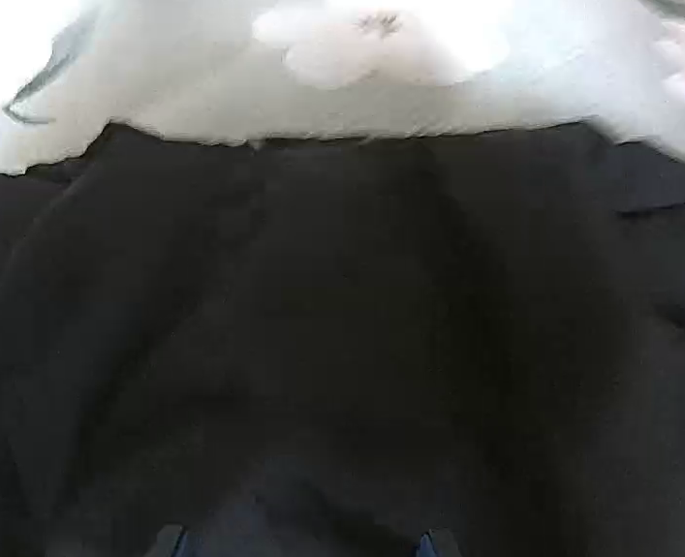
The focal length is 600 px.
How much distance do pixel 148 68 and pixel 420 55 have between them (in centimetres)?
22.1

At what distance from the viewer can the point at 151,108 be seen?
0.430 m

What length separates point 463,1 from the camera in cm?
45.0

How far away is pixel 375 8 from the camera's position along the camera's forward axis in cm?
45.9

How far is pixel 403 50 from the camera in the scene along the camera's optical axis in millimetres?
420

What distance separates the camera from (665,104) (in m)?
0.363

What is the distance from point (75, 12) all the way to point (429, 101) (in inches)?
17.02

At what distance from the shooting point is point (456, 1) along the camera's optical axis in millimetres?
451

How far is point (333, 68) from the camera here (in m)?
0.419

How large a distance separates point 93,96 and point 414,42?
262 millimetres

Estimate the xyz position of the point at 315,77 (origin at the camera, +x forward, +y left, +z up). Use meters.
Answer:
(0.416, 0.018, 0.147)

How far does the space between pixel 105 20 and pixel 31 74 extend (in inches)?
3.58

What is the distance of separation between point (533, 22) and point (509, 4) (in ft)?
0.105

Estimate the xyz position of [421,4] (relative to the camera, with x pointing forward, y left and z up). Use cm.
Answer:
(45.3, -6.6, 22.8)

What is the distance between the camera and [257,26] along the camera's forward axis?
469mm

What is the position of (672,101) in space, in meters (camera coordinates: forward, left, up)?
(0.364, -0.231, 0.135)

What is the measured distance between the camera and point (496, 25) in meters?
0.427
